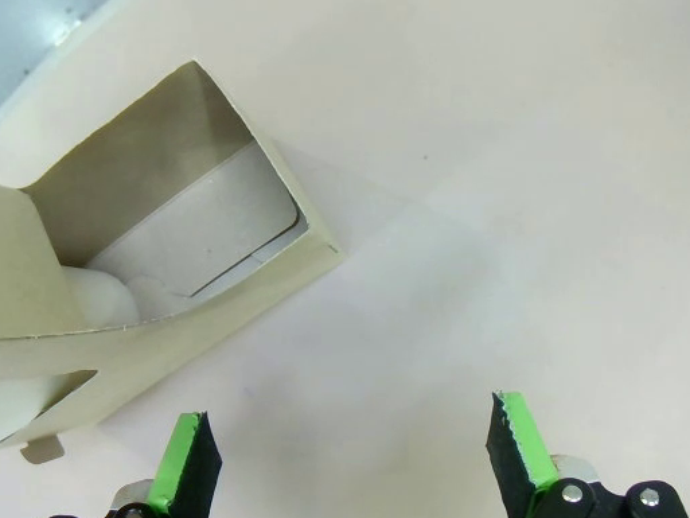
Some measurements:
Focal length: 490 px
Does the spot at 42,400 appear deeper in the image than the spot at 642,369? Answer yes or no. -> No
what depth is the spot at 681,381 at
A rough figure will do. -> 21 cm
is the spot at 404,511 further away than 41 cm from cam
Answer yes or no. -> No
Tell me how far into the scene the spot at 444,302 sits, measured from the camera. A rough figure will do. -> 24 cm
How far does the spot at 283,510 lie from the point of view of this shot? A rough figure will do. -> 23 cm
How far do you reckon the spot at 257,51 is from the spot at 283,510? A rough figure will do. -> 26 cm
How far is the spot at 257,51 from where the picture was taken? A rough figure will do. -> 27 cm
